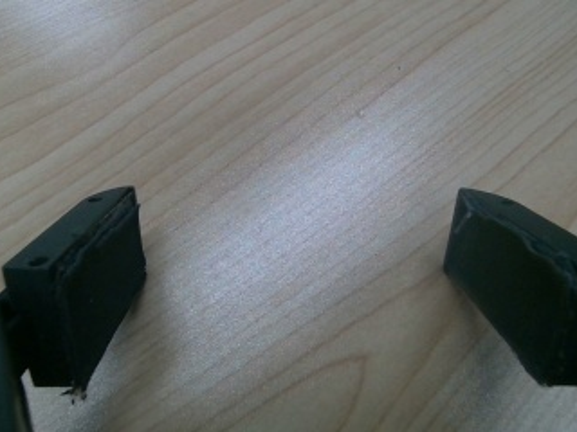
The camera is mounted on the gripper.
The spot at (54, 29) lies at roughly 13.5 cm from the camera.
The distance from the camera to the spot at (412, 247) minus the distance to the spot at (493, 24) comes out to -4.0 cm.
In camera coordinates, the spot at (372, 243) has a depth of 10.8 cm.
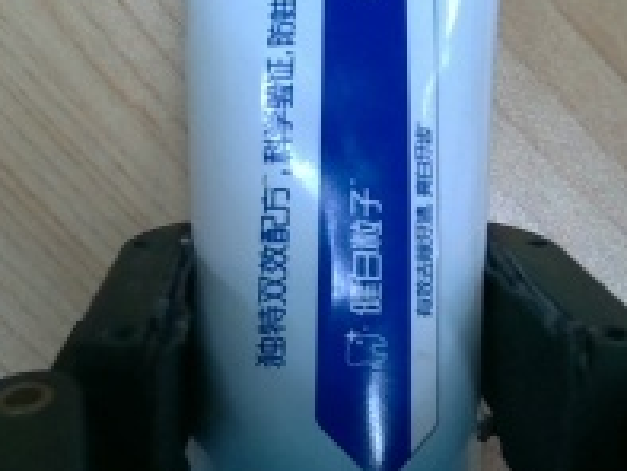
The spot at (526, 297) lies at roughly 7.6 cm from the camera.
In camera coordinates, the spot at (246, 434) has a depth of 7.3 cm.
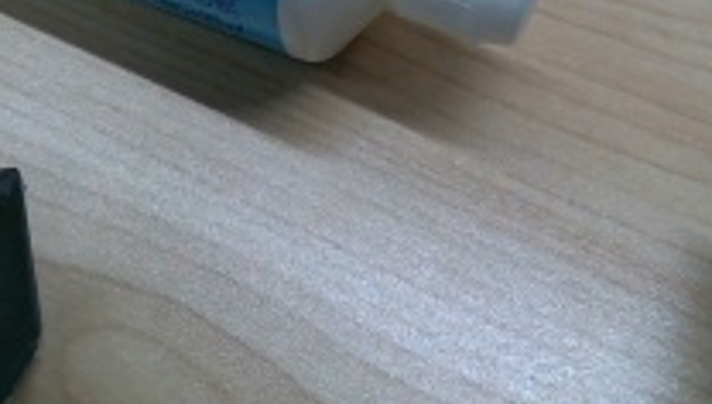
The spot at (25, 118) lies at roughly 11.0 cm from the camera.
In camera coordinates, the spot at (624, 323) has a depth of 10.0 cm.
